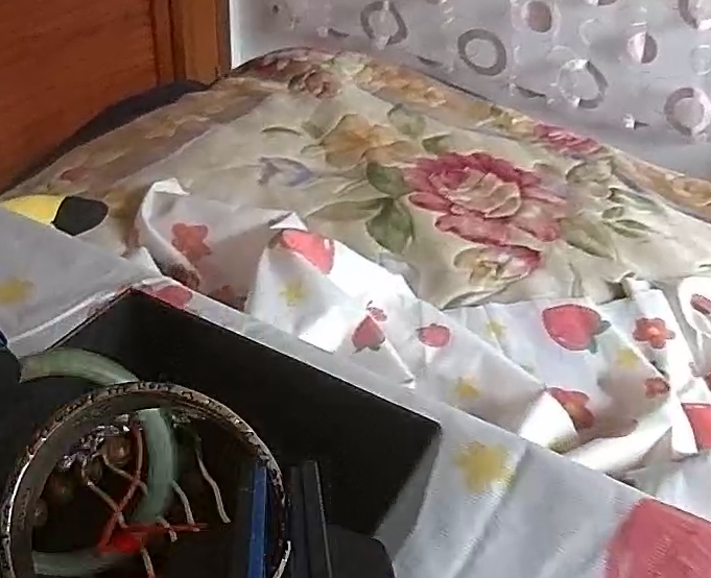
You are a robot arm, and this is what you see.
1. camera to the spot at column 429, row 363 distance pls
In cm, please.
64.1cm, roughly.
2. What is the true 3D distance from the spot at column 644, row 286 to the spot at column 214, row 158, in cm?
It comes to 64.7cm.
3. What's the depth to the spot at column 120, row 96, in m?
1.146m, roughly.
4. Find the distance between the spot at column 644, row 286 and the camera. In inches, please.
About 32.1in.
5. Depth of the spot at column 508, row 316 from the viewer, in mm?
I'd say 742mm.
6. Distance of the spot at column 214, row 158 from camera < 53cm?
No.
